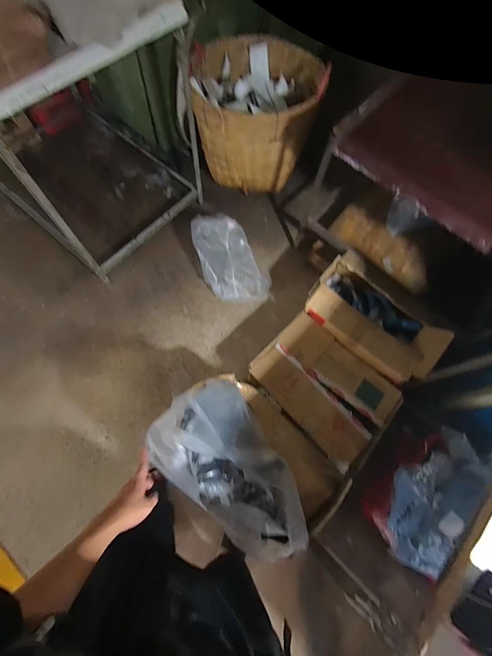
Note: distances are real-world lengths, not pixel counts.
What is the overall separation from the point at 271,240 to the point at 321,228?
317 mm

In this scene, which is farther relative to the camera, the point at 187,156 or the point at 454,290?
the point at 187,156

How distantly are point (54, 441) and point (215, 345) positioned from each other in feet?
2.703

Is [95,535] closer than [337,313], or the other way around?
[95,535]

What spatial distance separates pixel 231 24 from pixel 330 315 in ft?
5.574

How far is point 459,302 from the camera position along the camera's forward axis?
1.415 meters

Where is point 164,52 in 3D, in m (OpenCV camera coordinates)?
(-0.366, -1.244, 1.358)

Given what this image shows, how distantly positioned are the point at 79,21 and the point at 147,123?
989mm

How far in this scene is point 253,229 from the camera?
5.840ft

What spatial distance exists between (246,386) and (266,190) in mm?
1234

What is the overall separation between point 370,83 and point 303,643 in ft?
8.196

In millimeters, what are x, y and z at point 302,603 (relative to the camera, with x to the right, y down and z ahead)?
(223, 1084, 1184)

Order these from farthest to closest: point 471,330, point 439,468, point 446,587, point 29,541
point 471,330, point 29,541, point 439,468, point 446,587

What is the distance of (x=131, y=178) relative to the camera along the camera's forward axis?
5.964 feet

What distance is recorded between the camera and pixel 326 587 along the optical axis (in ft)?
3.889

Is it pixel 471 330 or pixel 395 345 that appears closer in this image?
pixel 395 345

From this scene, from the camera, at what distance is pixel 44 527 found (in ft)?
3.977

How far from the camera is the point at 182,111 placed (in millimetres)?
1459

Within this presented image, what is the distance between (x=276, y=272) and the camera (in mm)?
1656

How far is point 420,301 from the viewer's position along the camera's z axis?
5.070 feet

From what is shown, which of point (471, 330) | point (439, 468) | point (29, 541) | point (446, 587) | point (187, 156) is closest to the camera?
point (446, 587)

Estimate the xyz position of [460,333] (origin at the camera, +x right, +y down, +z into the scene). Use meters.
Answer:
(0.999, 0.026, 1.400)

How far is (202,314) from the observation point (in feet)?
4.998
